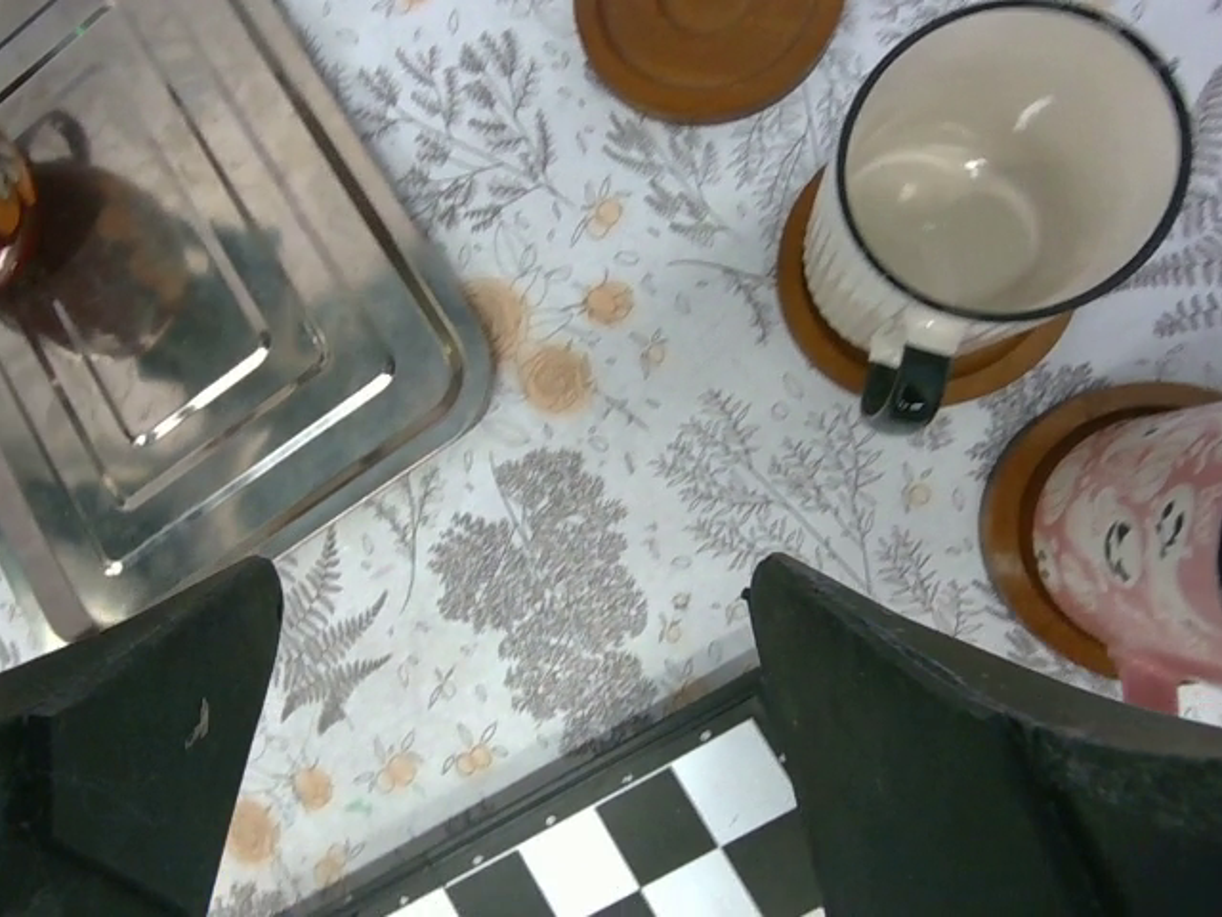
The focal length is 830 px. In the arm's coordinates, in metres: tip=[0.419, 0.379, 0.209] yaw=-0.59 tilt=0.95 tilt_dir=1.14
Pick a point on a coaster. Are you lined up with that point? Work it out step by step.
Coaster: at (699, 58)
Spot straight below the gripper: (622, 538)
Error right in the picture ≈ 0.036 m
Error up in the picture ≈ 0.195 m
Picture right, in the arm's axes = (cos(yaw), sin(yaw)) = (cos(-0.59), sin(-0.59)) = (0.831, -0.556)
Picture up, in the arm's axes = (-sin(yaw), cos(yaw)) = (0.556, 0.831)
Move = error right · picture right + error up · picture up = 0.036 · (0.831, -0.556) + 0.195 · (0.556, 0.831) = (0.138, 0.142) m
Goal = tip + move = (0.419, 0.379) + (0.138, 0.142) = (0.557, 0.521) m
Length of the move = √(0.138² + 0.142²) = 0.198 m
Lined up (within 0.02 m)? 0.198 ≥ 0.02, so no
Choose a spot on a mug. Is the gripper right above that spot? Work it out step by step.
Mug: at (1003, 186)
Spot straight below the gripper: (622, 538)
Error right in the picture ≈ 0.146 m
Error up in the picture ≈ 0.131 m
Picture right, in the arm's axes = (cos(yaw), sin(yaw)) = (cos(-0.59), sin(-0.59)) = (0.831, -0.556)
Picture up, in the arm's axes = (-sin(yaw), cos(yaw)) = (0.556, 0.831)
Move = error right · picture right + error up · picture up = 0.146 · (0.831, -0.556) + 0.131 · (0.556, 0.831) = (0.194, 0.028) m
Goal = tip + move = (0.419, 0.379) + (0.194, 0.028) = (0.613, 0.407) m
Length of the move = √(0.194² + 0.028²) = 0.196 m
Lined up (within 0.02 m)? 0.196 ≥ 0.02, so no
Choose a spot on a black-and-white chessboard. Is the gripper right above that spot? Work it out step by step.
Black-and-white chessboard: at (665, 839)
Spot straight below the gripper: (622, 538)
Error right in the picture ≈ 0.017 m
Error up in the picture ≈ -0.116 m
Picture right, in the arm's axes = (cos(yaw), sin(yaw)) = (cos(-0.59), sin(-0.59)) = (0.831, -0.556)
Picture up, in the arm's axes = (-sin(yaw), cos(yaw)) = (0.556, 0.831)
Move = error right · picture right + error up · picture up = 0.017 · (0.831, -0.556) + (-0.116) · (0.556, 0.831) = (-0.050, -0.106) m
Goal = tip + move = (0.419, 0.379) + (-0.050, -0.106) = (0.369, 0.273) m
Length of the move = √((-0.050)² + (-0.106)²) = 0.117 m
Lined up (within 0.02 m)? 0.117 ≥ 0.02, so no
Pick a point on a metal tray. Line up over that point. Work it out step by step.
Metal tray: at (165, 434)
Spot straight below the gripper: (622, 538)
Error right in the picture ≈ -0.216 m
Error up in the picture ≈ 0.048 m
Picture right, in the arm's axes = (cos(yaw), sin(yaw)) = (cos(-0.59), sin(-0.59)) = (0.831, -0.556)
Picture up, in the arm's axes = (-sin(yaw), cos(yaw)) = (0.556, 0.831)
Move = error right · picture right + error up · picture up = -0.216 · (0.831, -0.556) + 0.048 · (0.556, 0.831) = (-0.153, 0.160) m
Goal = tip + move = (0.419, 0.379) + (-0.153, 0.160) = (0.266, 0.539) m
Length of the move = √((-0.153)² + 0.160²) = 0.221 m
Lined up to begin with (within 0.02 m)? 0.221 ≥ 0.02, so no
